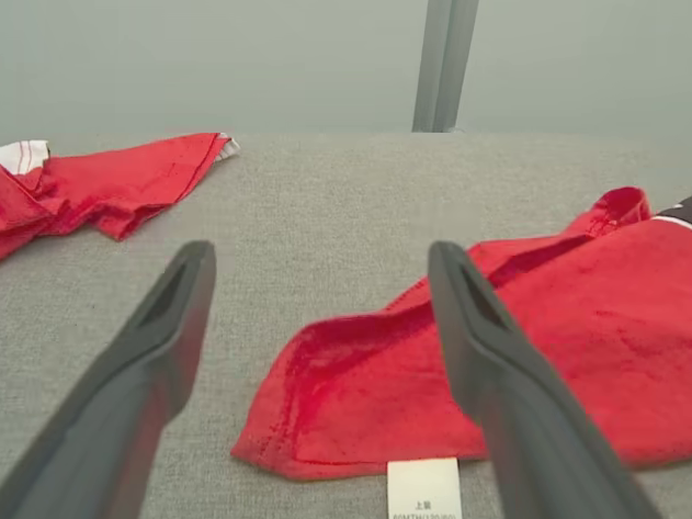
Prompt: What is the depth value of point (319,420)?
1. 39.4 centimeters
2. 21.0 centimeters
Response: 2.

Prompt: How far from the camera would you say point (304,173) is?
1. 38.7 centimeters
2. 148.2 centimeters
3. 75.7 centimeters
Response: 1.

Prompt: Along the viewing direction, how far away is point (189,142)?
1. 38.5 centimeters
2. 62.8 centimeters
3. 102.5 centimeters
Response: 1.

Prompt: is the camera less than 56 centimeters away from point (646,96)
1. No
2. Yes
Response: 1.

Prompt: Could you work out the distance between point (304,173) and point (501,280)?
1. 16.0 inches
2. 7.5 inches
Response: 2.

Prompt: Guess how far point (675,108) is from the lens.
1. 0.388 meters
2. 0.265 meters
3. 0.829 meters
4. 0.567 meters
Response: 3.

